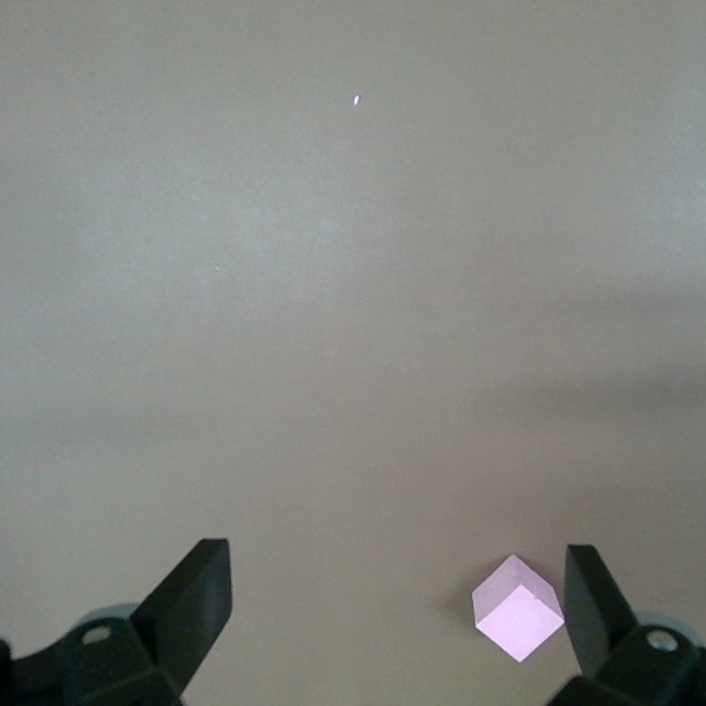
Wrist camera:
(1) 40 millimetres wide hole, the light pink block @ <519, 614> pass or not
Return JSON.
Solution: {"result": false}
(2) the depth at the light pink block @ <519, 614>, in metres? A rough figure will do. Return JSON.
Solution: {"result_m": 0.55}
